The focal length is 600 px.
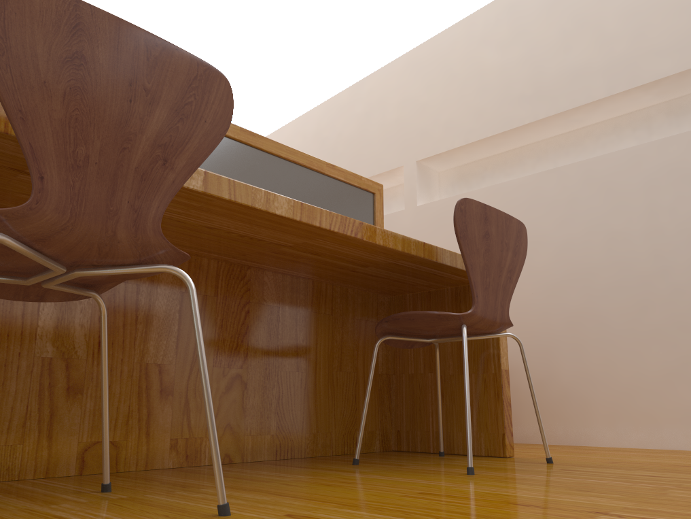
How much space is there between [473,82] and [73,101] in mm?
2653

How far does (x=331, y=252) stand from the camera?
1.64m

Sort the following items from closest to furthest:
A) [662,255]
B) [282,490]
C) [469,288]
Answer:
[282,490]
[469,288]
[662,255]

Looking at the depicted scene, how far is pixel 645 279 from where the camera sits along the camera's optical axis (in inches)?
94.0

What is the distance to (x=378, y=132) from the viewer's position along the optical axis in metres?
3.56

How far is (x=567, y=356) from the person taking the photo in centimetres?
255

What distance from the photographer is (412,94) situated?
11.2 feet

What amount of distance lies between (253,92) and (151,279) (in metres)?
3.49

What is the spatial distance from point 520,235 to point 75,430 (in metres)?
1.29

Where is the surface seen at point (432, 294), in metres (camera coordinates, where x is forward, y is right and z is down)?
(2.15, 0.31, 0.12)

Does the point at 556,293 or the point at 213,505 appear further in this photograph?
the point at 556,293

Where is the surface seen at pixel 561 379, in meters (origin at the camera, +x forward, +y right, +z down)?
(2.55, 0.91, 0.51)

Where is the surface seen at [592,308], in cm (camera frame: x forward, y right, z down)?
(251, 103, 20)

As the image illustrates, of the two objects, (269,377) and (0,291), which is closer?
(0,291)

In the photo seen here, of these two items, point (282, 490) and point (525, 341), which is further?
point (525, 341)

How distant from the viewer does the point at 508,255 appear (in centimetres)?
170

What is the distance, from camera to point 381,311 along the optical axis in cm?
223

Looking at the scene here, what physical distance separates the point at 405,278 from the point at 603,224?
3.56 feet

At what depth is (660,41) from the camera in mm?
2511

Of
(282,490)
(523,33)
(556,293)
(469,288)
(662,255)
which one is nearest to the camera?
(282,490)

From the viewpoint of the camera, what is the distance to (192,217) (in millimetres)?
1335

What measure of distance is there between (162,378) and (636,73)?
7.43ft

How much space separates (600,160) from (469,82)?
872mm
